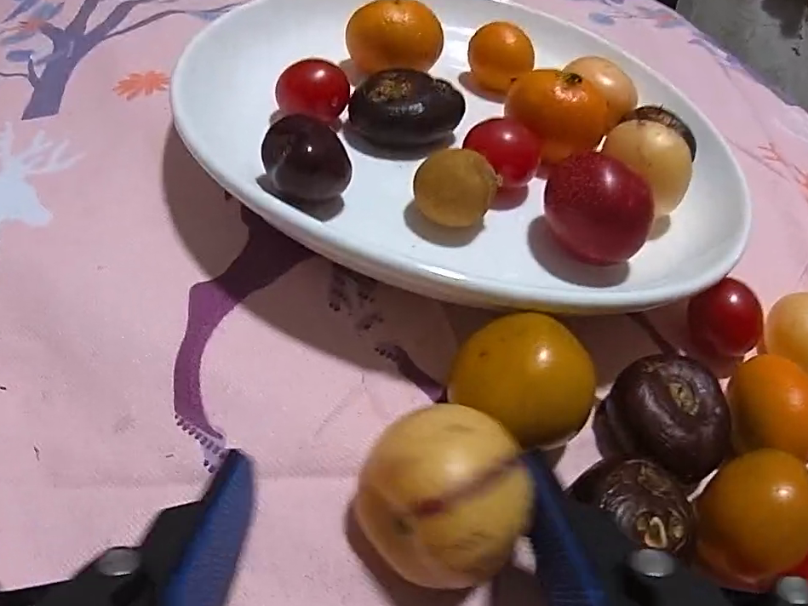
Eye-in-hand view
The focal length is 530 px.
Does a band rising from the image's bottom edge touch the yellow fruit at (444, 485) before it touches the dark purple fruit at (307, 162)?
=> yes
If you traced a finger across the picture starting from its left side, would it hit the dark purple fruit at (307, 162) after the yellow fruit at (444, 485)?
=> no
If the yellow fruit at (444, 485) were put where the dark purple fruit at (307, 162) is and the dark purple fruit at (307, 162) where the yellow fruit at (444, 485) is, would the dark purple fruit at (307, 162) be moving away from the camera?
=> no
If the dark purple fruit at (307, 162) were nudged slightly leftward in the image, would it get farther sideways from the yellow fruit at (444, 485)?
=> yes
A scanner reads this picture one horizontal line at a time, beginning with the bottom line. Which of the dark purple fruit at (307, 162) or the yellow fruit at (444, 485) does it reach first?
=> the yellow fruit
